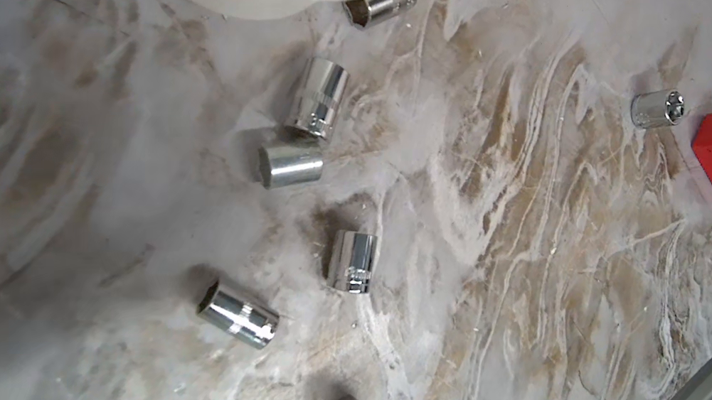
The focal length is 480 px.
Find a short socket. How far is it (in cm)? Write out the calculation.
Location: (227, 309)
Edges: (204, 296), (274, 334)
Size in the image = √((274 - 204)² + (334 - 296)²) = 80 px
Real size ≈ 2.6 cm
Depth = focal length × real size / size in the image = 480 × 2.6 / 80 = 15.6 cm
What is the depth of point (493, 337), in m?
0.231
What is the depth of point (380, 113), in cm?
19.7
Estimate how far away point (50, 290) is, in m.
0.141
